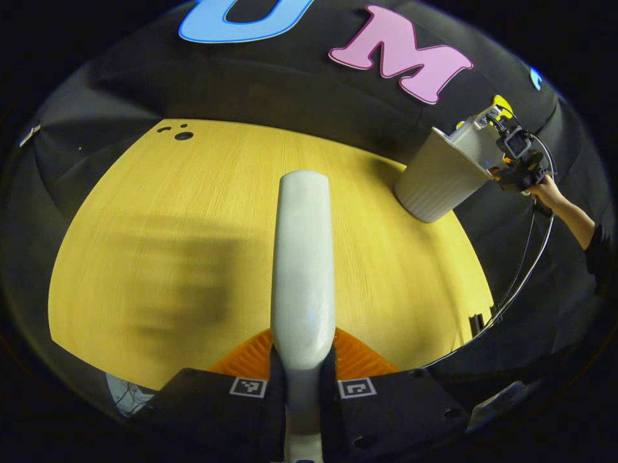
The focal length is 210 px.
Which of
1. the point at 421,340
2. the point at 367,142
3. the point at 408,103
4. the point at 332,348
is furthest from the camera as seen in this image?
the point at 367,142

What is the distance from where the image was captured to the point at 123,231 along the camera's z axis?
0.808 feet

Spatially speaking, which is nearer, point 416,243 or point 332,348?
point 332,348

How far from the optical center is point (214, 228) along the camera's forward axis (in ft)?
1.031

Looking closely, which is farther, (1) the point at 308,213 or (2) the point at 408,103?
(2) the point at 408,103

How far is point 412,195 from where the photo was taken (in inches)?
19.43

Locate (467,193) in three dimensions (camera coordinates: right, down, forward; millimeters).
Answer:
(392, -109, 392)

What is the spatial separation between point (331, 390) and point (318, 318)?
0.047 m

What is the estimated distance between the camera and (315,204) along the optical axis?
0.138 m

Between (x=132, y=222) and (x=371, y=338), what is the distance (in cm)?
46.6

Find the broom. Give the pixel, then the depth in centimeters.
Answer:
(302, 258), 11.9 centimeters

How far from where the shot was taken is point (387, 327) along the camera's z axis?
300mm

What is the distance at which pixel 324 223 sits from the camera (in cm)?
13.4

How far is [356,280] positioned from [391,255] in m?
0.114

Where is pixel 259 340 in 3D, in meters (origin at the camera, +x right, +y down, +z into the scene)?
(-0.031, 0.079, 0.111)

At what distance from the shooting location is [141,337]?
6.82 inches

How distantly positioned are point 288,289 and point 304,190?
77mm

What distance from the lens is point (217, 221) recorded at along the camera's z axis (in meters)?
0.324
